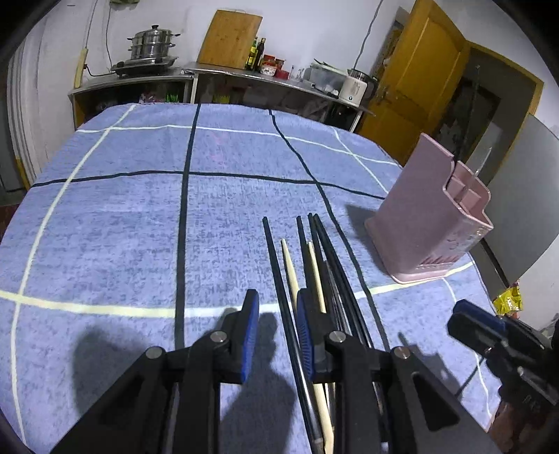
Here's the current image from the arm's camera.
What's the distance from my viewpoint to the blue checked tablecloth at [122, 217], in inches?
About 6.3 in

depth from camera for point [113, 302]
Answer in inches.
About 4.5 in

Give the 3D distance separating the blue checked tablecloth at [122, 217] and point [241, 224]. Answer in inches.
About 4.6 in

